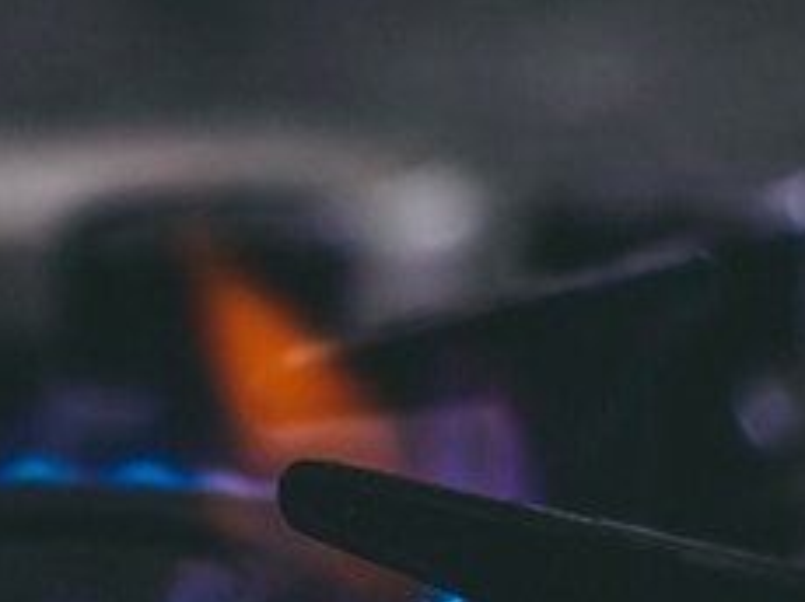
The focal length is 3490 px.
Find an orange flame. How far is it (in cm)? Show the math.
Position in the image: (281, 376)
Edges: (187, 246), (372, 467)
Span in pixels = √((372 − 187)² + (467 − 246)²) = 288 px
True span ≈ 3.7 cm
Distance = focal length × true span / span in pixels = 3490 × 3.7 / 288 = 44.8 cm
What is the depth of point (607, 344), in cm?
41.8
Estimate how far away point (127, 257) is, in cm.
50.2
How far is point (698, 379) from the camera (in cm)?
49.3
